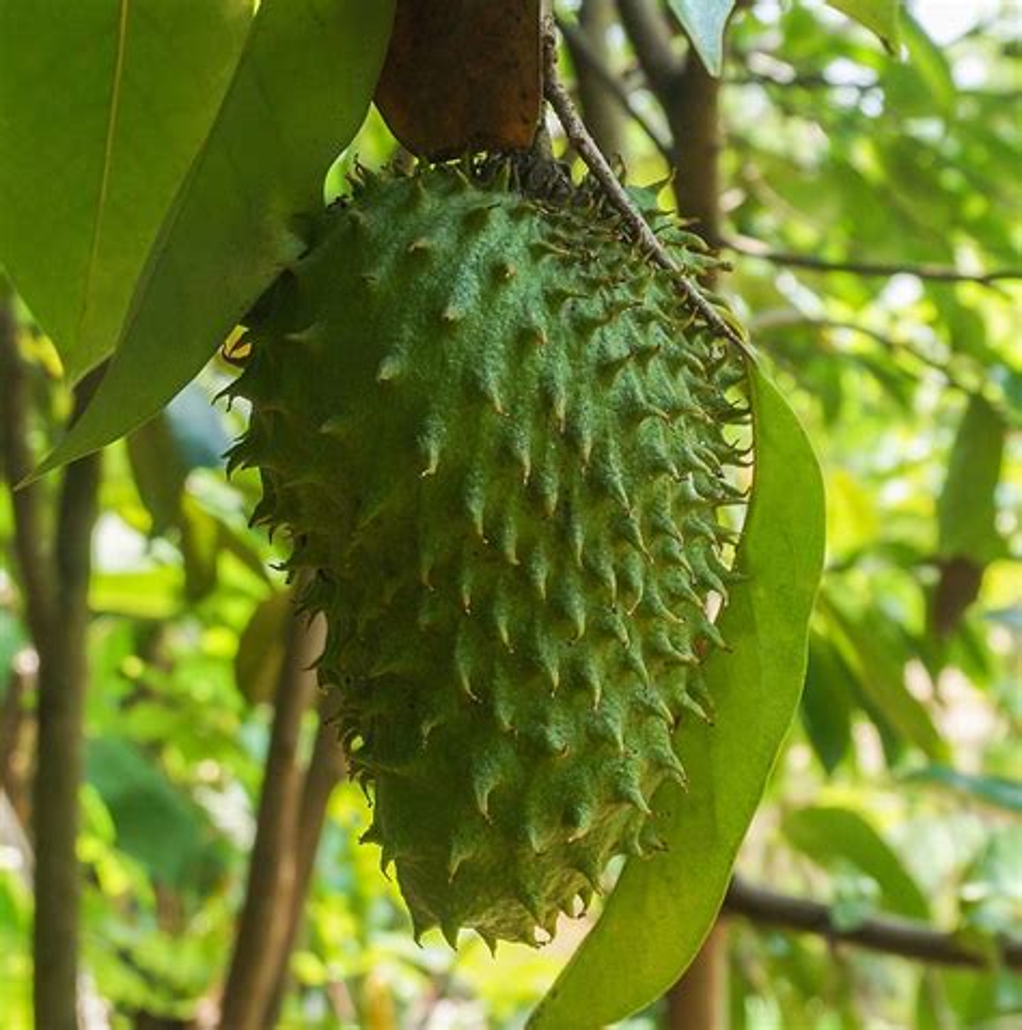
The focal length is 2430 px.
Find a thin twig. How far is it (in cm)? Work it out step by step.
Pixel: (617, 190)
Edge pixels: (544, 35), (742, 350)
Apparent size = √((742 − 544)² + (350 − 35)²) = 372 px
Physical size ≈ 10.3 cm
Depth = focal length × physical size / apparent size = 2430 × 10.3 / 372 = 67.3 cm
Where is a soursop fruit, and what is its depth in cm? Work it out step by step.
Pixel: (496, 522)
Edge pixels: (458, 166), (535, 936)
Apparent size = √((535 − 458)² + (936 − 166)²) = 774 px
Physical size ≈ 21.4 cm
Depth = focal length × physical size / apparent size = 2430 × 21.4 / 774 = 67.2 cm
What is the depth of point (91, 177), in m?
0.685
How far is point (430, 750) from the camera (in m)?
0.672
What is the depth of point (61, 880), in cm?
91.0
